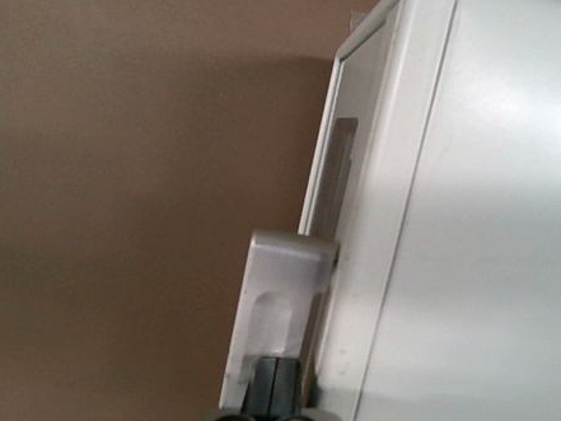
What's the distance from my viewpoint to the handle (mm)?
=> Approximately 148mm
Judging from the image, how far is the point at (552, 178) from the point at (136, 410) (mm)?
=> Approximately 336mm
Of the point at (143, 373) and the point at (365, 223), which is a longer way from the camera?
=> The point at (143, 373)
